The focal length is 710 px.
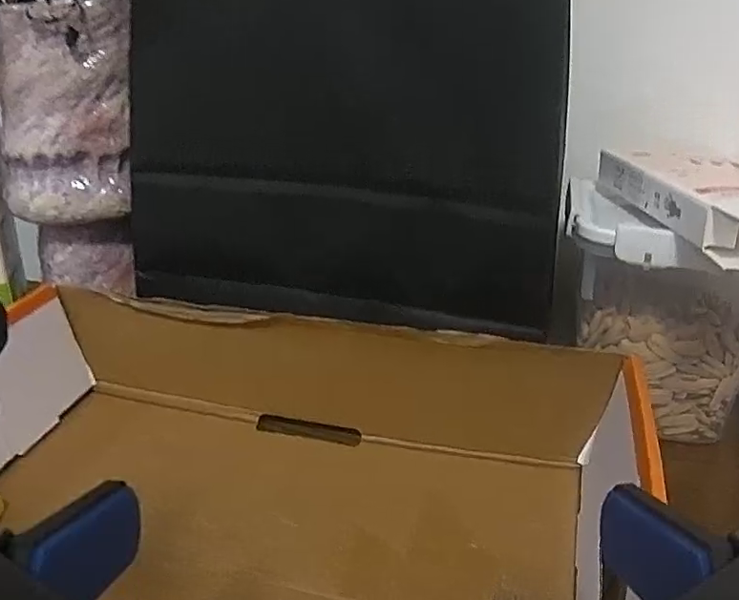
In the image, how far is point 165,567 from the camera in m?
0.285

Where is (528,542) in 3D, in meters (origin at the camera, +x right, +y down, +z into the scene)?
(0.071, 0.108, 0.300)

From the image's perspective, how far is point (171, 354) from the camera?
1.271 feet

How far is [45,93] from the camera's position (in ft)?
1.289

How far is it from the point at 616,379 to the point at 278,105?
0.224 meters

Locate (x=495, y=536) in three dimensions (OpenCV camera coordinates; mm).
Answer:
(57, 107, 305)

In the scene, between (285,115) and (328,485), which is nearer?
(328,485)

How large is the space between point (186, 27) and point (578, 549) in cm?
33.8

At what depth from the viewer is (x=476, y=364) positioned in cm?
33.9

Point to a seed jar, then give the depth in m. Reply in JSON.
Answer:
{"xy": [667, 350], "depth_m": 0.351}

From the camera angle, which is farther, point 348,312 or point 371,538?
point 348,312

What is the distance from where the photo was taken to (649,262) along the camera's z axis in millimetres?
323

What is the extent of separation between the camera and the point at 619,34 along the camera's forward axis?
401mm

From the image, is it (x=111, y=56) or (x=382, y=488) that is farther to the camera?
(x=111, y=56)

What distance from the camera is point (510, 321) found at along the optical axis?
1.202 ft

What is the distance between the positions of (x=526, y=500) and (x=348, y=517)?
86 mm

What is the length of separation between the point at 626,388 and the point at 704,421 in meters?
0.094

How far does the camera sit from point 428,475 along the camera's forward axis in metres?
0.345
